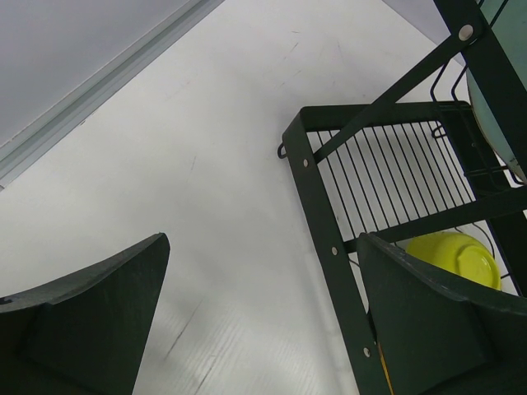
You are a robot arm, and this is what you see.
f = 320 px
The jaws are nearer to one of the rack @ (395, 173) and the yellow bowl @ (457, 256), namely the yellow bowl.
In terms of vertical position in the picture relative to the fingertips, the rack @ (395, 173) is further up.
